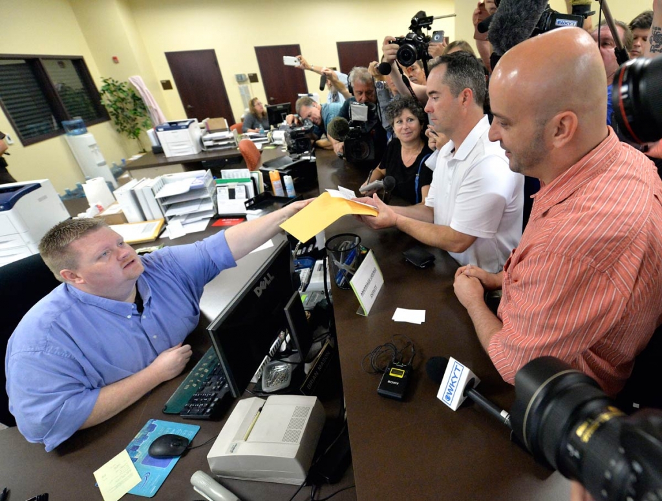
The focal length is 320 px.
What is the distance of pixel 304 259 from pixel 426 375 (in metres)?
1.03

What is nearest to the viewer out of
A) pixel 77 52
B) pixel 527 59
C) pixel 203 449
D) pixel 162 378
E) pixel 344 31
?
pixel 527 59

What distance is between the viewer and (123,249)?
1.19 m

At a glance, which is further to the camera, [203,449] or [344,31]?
[344,31]

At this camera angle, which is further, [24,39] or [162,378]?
[24,39]

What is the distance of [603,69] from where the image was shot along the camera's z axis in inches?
28.1

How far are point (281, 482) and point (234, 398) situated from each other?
325mm

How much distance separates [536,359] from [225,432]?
76 centimetres

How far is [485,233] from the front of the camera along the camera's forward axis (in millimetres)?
1290

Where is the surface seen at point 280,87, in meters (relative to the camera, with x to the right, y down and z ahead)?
(-1.20, -3.88, 7.53)

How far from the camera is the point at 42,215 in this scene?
6.73ft

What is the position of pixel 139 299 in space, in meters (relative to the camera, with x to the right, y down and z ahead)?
(-0.74, 0.19, 1.24)

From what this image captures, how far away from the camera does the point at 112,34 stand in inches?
237

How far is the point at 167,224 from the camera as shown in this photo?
241cm

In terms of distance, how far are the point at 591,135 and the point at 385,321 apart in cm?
75

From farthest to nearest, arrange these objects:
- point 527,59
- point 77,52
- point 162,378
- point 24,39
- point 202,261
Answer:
point 77,52
point 24,39
point 202,261
point 162,378
point 527,59

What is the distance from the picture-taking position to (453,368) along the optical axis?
2.67 feet

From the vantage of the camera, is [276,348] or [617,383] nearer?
[617,383]

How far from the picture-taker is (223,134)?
14.4 ft

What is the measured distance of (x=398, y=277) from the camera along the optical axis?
1316mm

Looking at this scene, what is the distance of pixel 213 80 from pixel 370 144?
244 inches

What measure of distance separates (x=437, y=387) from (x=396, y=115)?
1.67 meters

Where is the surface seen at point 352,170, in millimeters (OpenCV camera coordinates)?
(193, -740, 2918)
